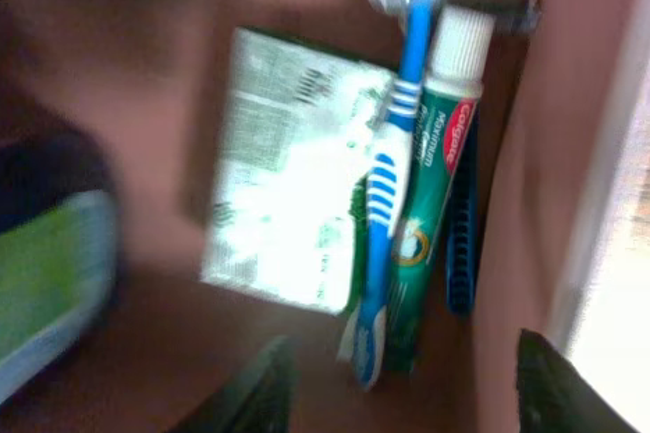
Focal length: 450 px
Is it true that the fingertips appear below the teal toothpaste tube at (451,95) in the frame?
Yes.

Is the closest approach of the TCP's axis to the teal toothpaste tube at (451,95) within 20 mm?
No.

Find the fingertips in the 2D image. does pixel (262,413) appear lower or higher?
Lower.

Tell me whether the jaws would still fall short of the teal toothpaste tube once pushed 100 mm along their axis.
No.

